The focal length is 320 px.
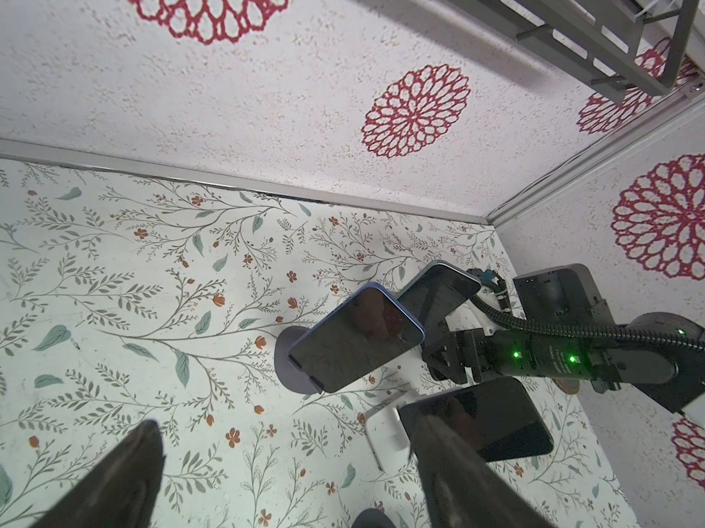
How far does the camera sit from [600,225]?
77.6 cm

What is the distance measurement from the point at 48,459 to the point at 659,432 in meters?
0.94

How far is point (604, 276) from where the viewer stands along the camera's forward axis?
0.77 metres

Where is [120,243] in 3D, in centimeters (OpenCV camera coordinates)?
(-28.3, -2.3, 33.9)

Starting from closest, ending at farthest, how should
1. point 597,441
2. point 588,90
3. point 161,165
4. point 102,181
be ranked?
point 102,181
point 161,165
point 588,90
point 597,441

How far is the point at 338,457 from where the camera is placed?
0.39 metres

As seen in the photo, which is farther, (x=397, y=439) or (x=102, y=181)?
(x=397, y=439)

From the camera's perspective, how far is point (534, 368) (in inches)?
16.97

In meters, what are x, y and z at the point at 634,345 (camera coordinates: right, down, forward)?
(0.263, 0.072, 0.361)

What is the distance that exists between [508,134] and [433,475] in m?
0.68

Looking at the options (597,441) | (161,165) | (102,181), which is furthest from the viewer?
(597,441)

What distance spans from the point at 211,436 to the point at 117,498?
0.994 ft

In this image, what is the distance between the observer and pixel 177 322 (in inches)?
13.50

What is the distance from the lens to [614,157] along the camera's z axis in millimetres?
749

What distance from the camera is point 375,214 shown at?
2.089ft

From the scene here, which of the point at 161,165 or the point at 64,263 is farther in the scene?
the point at 161,165

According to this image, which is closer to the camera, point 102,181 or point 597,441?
point 102,181

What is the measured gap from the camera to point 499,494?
2.73 inches

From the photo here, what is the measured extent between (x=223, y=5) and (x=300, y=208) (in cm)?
28.3

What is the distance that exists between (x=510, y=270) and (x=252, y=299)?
652mm

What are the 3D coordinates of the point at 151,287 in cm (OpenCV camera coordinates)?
(-24.1, 2.7, 34.0)

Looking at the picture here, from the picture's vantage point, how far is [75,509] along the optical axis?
0.05 metres

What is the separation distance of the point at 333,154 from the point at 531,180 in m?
0.52
